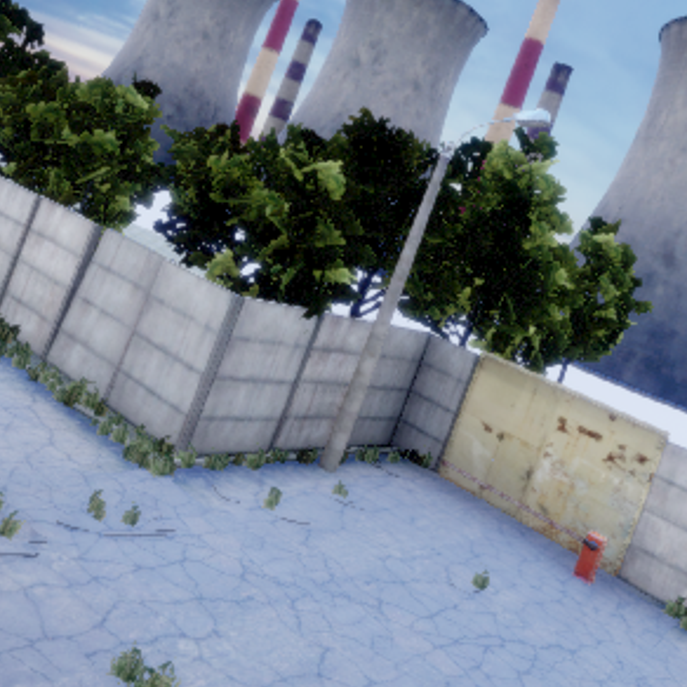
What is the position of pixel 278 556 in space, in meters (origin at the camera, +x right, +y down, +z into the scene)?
(-1.07, 3.71, 14.68)

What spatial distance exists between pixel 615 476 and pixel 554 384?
2887mm

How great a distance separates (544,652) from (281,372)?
8377 millimetres

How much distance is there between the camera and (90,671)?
397 inches

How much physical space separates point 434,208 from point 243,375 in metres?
7.05

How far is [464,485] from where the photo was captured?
22689 millimetres

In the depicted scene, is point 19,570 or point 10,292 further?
point 10,292

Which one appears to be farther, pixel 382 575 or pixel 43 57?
pixel 43 57

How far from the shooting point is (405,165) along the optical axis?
70.1 feet

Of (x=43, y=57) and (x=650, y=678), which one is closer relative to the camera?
(x=650, y=678)

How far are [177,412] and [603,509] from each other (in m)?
11.2

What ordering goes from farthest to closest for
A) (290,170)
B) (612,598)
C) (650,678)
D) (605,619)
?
(290,170) → (612,598) → (605,619) → (650,678)

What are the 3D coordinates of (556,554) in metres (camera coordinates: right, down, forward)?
(5.61, 5.26, 20.11)

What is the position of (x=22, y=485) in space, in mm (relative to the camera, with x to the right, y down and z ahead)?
(-5327, 2238, 13909)

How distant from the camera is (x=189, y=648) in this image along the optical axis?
11221 mm

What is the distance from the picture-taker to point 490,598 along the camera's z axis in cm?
1609

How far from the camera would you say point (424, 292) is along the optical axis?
2288 cm

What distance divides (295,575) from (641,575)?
1014cm

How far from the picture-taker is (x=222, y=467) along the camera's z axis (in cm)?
1758

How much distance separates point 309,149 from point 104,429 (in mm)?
8127

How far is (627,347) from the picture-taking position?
78238 mm

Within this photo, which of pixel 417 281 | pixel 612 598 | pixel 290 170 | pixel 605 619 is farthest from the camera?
pixel 417 281

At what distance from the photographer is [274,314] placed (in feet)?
58.6
